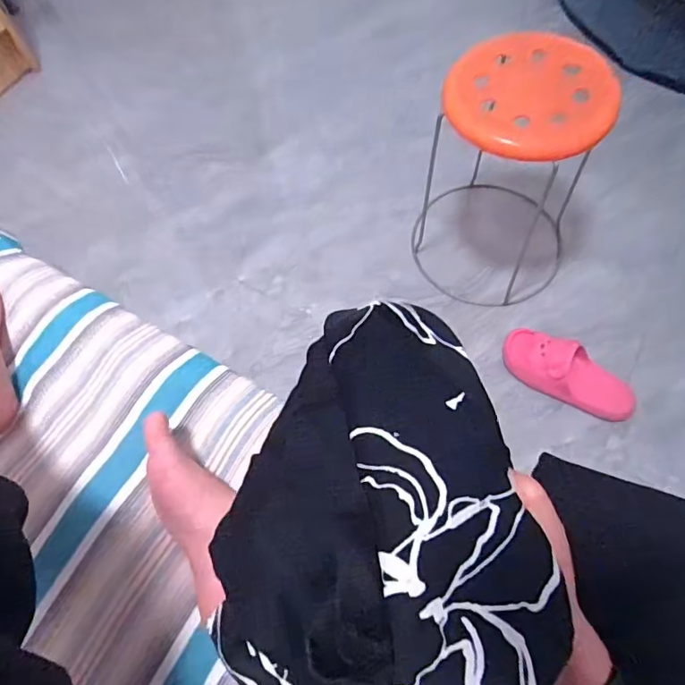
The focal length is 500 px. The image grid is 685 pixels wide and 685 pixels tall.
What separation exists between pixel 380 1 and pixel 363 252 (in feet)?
4.259

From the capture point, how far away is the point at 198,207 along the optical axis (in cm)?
138.2

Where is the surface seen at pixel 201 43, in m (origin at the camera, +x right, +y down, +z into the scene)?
(-0.541, -1.150, 1.914)

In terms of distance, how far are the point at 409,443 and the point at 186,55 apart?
2071mm

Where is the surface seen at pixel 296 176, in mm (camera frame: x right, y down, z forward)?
(-131, -471, 1413)

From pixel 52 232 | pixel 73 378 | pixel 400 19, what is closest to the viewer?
pixel 73 378

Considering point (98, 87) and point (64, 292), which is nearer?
point (64, 292)

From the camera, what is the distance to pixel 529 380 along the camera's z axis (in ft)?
3.378

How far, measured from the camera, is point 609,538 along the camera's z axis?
1.451ft

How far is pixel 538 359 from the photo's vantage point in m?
1.008

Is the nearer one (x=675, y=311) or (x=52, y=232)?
(x=675, y=311)

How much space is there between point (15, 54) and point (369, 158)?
3.998 feet

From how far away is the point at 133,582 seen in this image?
46.0 centimetres

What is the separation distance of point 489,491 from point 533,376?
853mm

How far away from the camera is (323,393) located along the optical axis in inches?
10.37

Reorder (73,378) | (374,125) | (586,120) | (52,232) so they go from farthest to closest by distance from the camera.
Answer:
(374,125) > (52,232) > (586,120) > (73,378)

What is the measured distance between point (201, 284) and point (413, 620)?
112.8 centimetres

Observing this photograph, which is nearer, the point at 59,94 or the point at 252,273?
the point at 252,273

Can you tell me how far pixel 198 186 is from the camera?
1423 millimetres

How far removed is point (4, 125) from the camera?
156.2 cm

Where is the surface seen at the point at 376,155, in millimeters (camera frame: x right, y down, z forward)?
(98, -533, 1416)

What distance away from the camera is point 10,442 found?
52.0 centimetres

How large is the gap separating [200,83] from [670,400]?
1730 mm
